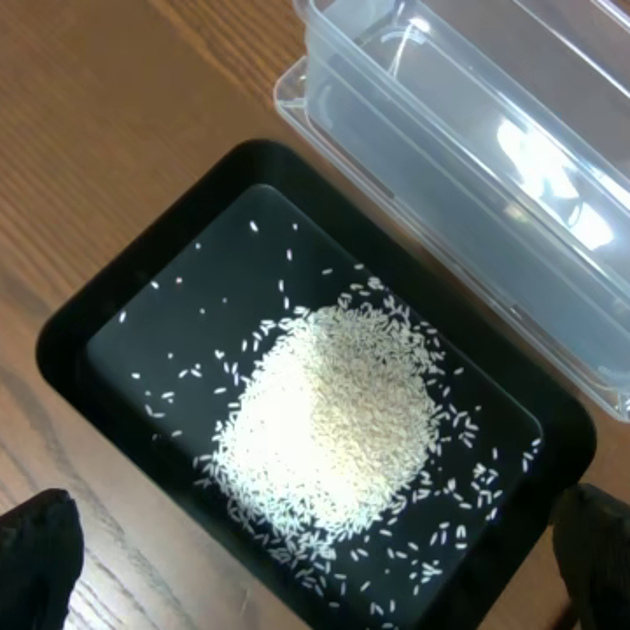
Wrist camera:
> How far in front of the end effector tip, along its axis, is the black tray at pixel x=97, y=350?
21.9 cm
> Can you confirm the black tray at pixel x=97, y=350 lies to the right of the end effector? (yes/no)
no
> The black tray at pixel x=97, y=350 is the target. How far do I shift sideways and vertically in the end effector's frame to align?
12.8 cm left, then 9.3 cm down
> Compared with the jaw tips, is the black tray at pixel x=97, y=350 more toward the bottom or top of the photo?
top
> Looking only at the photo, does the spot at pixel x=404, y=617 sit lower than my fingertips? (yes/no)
yes
